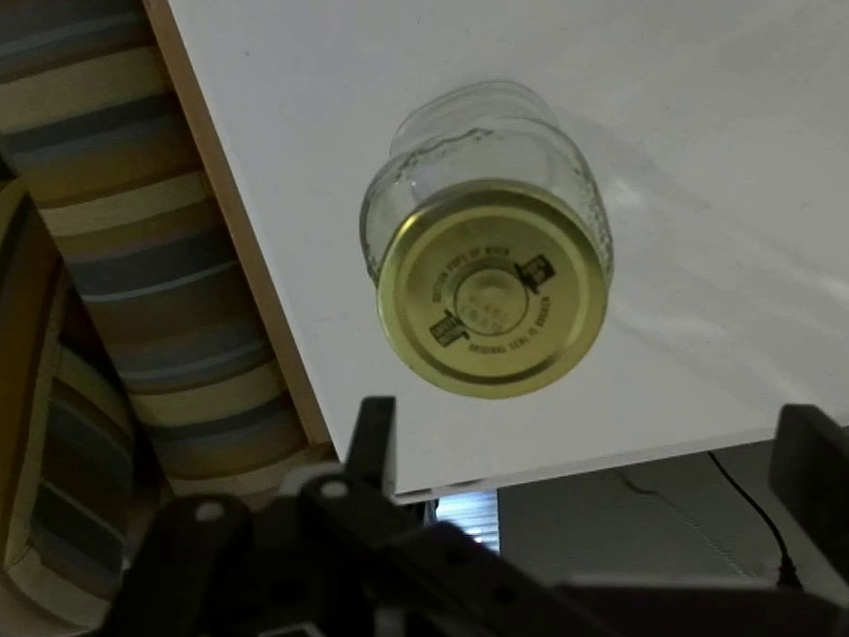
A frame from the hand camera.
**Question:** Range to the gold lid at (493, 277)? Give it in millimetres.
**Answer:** 198 mm

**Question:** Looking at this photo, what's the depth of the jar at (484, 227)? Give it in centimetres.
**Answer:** 19.3 cm

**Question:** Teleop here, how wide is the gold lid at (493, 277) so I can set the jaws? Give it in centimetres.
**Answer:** 6.5 cm

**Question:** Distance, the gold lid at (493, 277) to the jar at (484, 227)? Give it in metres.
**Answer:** 0.015 m

